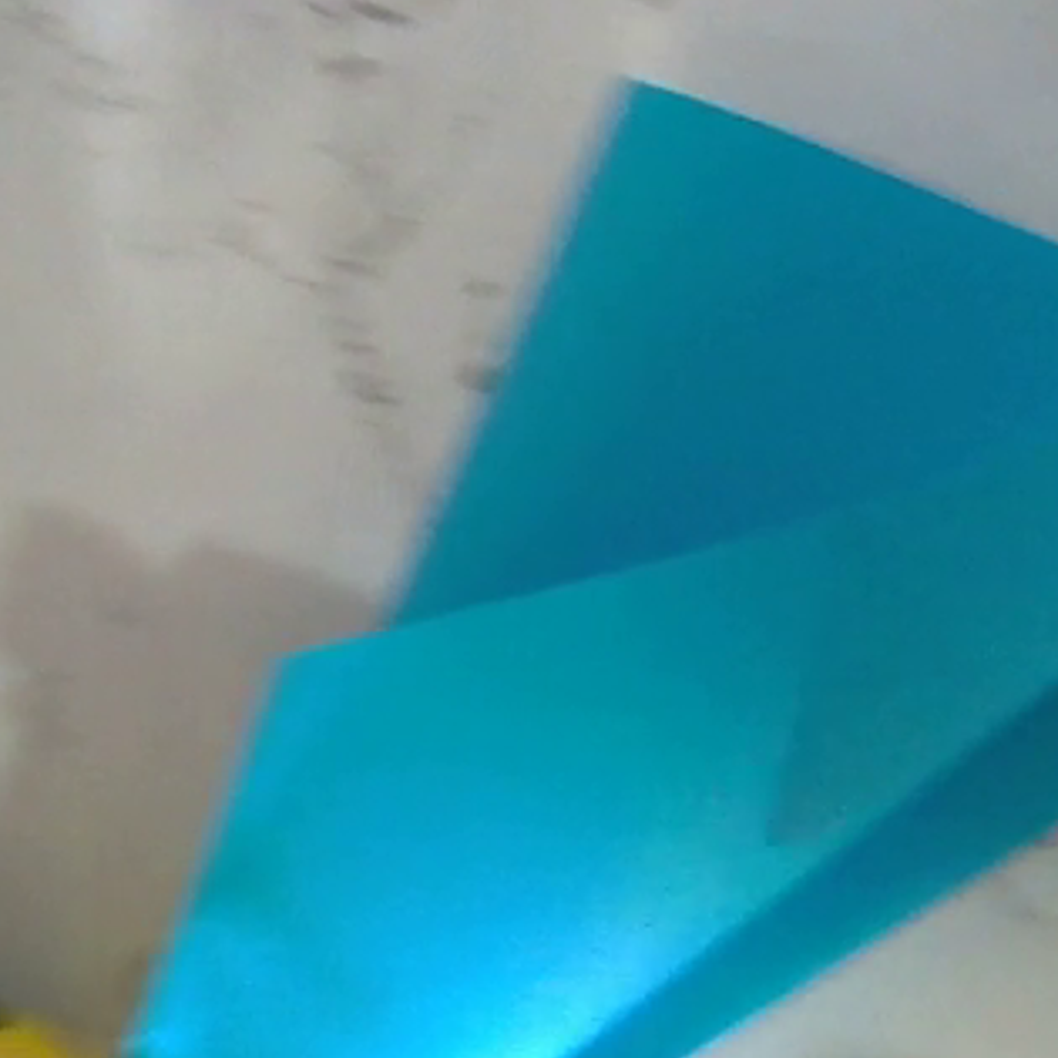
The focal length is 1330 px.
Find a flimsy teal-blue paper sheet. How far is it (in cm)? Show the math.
Position in the image: (814, 404)
Edges: (535, 307), (912, 911)
Size in the image = sqrt((912 - 535)^2 + (911 - 307)^2) = 712 px
Real size: about 7.2 cm
Depth = focal length * real size / size in the image = 1330 * 7.2 / 712 = 13.4 cm
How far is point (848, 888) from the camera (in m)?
0.118
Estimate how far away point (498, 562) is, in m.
0.143
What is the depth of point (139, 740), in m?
0.171
